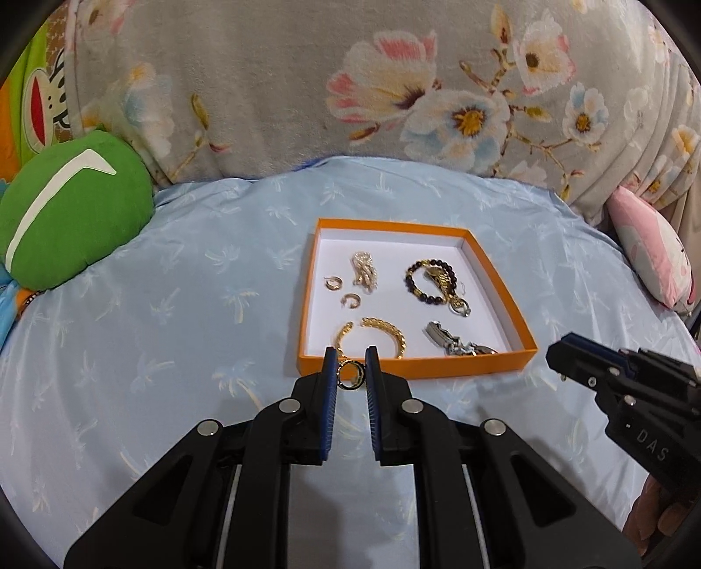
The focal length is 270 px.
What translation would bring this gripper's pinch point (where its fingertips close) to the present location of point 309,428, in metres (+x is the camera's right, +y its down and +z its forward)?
(-0.012, 0.010, -0.056)

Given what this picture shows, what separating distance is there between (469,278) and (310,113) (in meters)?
0.361

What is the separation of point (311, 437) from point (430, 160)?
522mm

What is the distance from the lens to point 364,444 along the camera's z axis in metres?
0.164

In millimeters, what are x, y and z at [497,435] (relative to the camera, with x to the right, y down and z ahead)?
(42, 44, 60)

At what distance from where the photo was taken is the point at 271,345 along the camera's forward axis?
0.225 meters

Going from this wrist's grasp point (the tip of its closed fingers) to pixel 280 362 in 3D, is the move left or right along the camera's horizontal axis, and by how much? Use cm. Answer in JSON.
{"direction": "left", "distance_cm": 5.7}

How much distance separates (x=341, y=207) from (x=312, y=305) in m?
0.193

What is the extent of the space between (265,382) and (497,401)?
194 millimetres

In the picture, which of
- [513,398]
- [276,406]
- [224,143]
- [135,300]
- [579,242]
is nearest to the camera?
[276,406]

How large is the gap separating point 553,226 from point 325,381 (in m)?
0.536

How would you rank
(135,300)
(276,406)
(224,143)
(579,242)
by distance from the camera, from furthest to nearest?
(579,242)
(224,143)
(135,300)
(276,406)

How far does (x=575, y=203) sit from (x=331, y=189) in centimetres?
63.4

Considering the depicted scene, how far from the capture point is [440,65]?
31.8cm

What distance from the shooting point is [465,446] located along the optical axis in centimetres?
6.3

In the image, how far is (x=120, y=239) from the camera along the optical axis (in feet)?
1.048

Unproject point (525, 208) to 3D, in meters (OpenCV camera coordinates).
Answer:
(0.345, -0.148, 0.437)

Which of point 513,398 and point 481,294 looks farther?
point 481,294

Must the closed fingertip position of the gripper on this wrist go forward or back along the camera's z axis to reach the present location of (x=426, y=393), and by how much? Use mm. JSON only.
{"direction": "forward", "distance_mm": 67}

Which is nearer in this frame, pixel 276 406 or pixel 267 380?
pixel 276 406

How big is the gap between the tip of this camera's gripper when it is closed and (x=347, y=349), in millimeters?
101

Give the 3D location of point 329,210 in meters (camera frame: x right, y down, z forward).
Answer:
(-0.031, -0.109, 0.391)

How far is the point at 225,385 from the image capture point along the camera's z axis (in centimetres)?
18.8

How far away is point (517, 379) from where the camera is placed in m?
0.207

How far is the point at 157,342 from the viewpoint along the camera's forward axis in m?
0.206

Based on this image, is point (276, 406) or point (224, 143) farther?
point (224, 143)

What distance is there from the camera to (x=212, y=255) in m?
0.309
